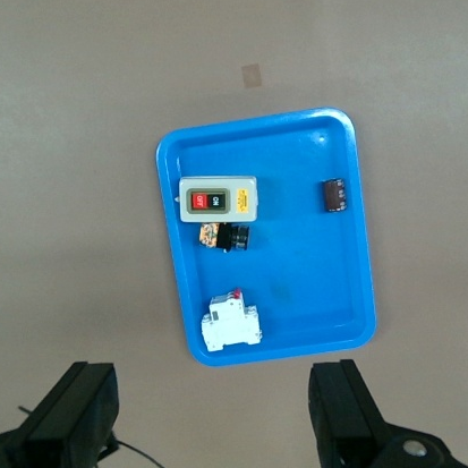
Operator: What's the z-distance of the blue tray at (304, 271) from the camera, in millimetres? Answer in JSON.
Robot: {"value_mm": 628}
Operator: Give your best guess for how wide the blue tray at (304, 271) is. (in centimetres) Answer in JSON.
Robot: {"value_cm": 26.1}
